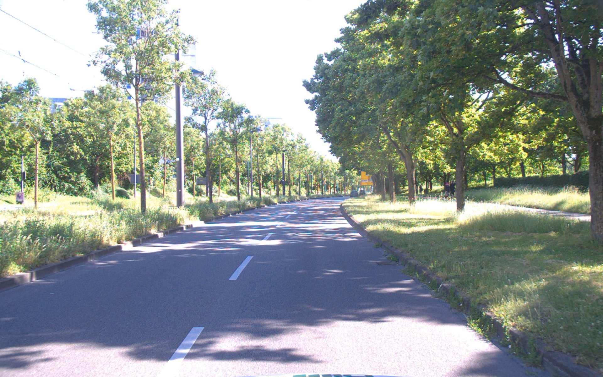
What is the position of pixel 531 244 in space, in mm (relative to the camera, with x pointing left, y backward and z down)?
(-4853, -10915, 1206)

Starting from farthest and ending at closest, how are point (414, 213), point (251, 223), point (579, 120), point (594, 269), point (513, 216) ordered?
1. point (414, 213)
2. point (251, 223)
3. point (513, 216)
4. point (579, 120)
5. point (594, 269)

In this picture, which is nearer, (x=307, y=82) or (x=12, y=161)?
(x=307, y=82)

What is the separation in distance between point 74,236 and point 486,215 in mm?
11311

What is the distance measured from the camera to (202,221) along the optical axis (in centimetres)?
2199

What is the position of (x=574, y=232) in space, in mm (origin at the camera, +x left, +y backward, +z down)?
(-6946, -13138, 1176)

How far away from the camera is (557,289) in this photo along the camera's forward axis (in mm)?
6334

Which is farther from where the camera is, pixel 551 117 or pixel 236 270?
pixel 551 117

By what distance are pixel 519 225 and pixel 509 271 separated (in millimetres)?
6880

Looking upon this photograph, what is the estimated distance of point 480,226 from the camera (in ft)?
49.2

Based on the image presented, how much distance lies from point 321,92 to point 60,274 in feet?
76.3

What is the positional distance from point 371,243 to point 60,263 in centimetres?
817

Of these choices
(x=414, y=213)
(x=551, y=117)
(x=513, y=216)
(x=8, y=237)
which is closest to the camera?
(x=8, y=237)

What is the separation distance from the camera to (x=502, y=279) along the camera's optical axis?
23.7 ft

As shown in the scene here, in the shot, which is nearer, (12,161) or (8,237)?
(8,237)

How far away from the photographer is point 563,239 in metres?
11.0

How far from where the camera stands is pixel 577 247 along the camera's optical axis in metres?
9.97

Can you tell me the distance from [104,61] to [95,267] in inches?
353

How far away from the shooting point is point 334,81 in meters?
29.4

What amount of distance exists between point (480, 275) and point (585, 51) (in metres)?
5.59

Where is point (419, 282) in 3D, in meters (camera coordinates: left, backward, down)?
(-1.88, -8.44, 1.53)

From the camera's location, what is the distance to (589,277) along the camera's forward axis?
6.84 metres

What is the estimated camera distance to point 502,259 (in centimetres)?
871
